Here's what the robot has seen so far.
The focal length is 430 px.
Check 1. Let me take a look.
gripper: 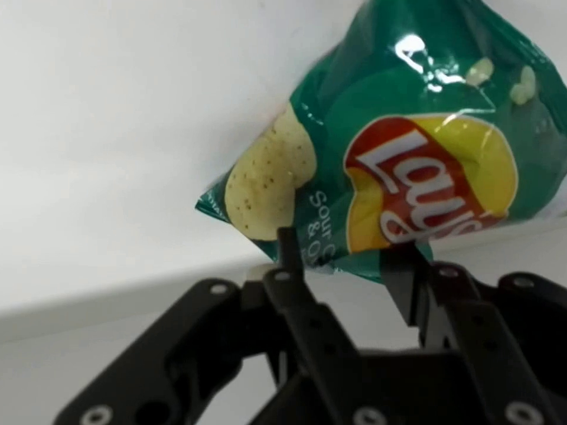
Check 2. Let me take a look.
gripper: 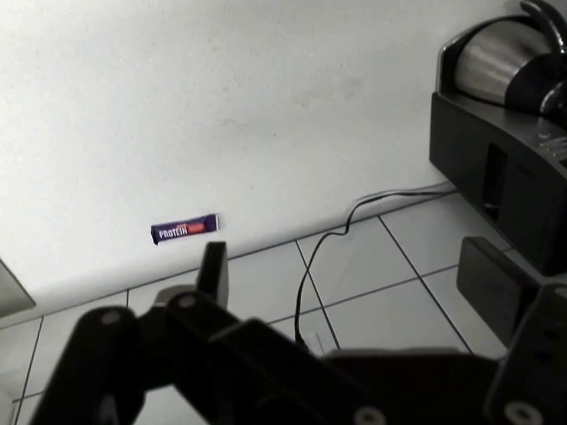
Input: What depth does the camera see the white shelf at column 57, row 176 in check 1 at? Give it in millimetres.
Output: 196
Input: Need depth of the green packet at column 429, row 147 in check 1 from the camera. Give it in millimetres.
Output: 125
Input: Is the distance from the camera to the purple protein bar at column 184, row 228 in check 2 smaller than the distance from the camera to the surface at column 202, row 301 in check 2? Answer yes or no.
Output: No
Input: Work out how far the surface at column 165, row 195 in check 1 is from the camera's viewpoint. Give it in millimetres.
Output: 226
